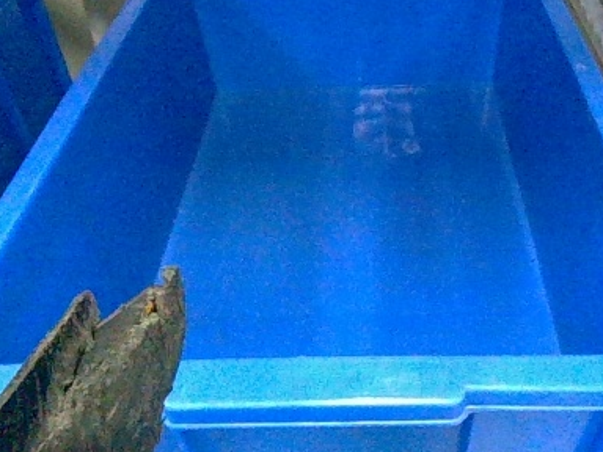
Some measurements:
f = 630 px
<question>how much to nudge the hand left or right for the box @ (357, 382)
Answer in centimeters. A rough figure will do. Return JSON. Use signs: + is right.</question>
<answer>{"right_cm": -2}</answer>
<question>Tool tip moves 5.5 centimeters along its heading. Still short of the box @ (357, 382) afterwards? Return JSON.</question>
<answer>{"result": true}</answer>
